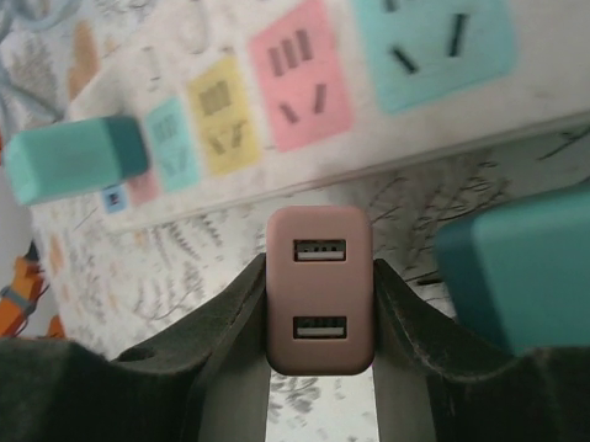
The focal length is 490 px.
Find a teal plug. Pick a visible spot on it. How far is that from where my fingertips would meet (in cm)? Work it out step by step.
Where the fingertips would meet: pixel (323, 269), depth ≈ 14.9 cm
Teal plug: pixel (59, 160), depth ≈ 18.3 cm
Forward = object depth − fingertip depth = 18.3 − 14.9 = 3.4 cm
Right of the fingertips ≈ -10.1 cm
Down from the fingertips ≈ -3.7 cm
Distance = √(forward² + right² + down²) = √(3.4² + (-10.1)² + (-3.7)²) = 11.3 cm
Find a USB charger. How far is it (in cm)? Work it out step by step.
Location: (319, 245)
Opposite edges: (320, 206), (320, 374)
Apparent size = 374 − 206 = 168 px
True size ≈ 4.0 cm
Depth = focal length × true size ÷ apparent size = 490 × 4.0 ÷ 168 = 11.7 cm
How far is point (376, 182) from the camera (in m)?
0.16
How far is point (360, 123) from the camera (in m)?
0.11
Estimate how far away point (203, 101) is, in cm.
16.3
